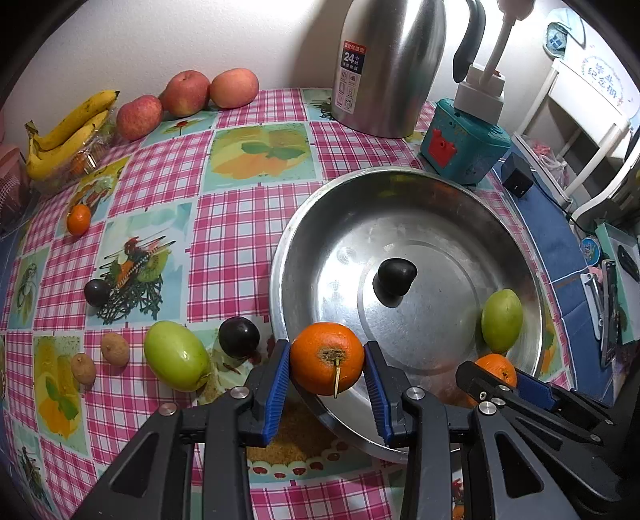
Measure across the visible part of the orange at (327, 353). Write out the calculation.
Real span ≈ 3.4 cm
Edges: (327, 322), (327, 395)
Span in pixels = 395 - 322 = 73 px
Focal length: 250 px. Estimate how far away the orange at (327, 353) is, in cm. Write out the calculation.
Depth = focal length · real span / span in pixels = 250 · 3.4 / 73 = 11.6 cm
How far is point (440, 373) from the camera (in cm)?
16.4
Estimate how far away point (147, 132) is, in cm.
24.7
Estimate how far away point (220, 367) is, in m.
0.15
